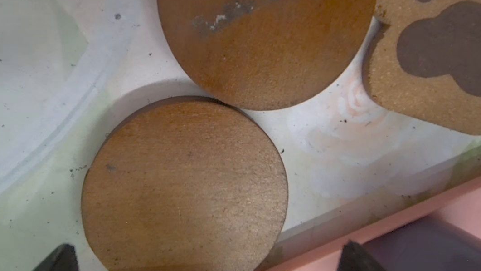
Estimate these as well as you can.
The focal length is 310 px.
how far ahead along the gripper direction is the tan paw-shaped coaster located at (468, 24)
10.3 cm in the pointing direction.
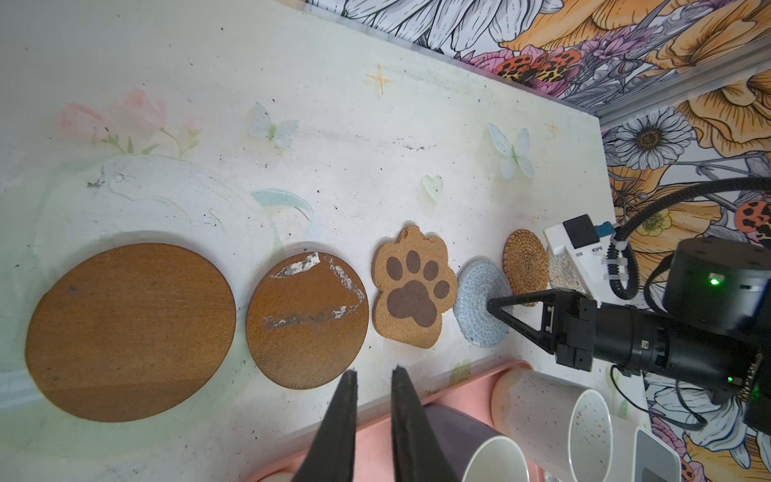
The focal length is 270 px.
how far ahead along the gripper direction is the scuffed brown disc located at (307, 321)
11.8 cm in the pointing direction.
